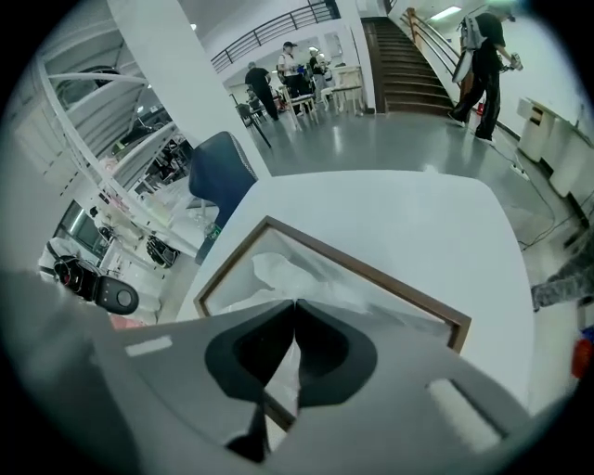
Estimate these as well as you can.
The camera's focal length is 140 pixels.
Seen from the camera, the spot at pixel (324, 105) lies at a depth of 2.201 m.
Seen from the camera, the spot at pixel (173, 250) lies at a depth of 1.466 m.
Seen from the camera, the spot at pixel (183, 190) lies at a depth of 0.870 m.
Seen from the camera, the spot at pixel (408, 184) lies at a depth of 0.212 m.
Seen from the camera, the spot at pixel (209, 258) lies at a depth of 0.280 m.
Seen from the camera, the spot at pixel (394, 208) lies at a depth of 0.199 m.
